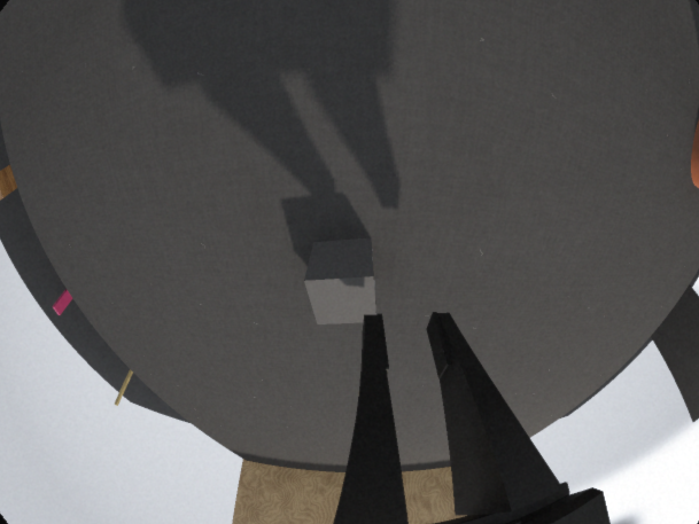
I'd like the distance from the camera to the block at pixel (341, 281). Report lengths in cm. roughly 13.2 centimetres
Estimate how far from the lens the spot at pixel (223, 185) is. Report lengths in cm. roughly 13.7 centimetres
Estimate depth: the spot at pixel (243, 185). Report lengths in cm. roughly 13.7 centimetres
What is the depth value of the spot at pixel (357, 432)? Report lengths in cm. roughly 6.9 centimetres
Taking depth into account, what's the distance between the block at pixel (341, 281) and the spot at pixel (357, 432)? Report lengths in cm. roughly 7.5 centimetres
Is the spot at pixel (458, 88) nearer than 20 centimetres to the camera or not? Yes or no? yes
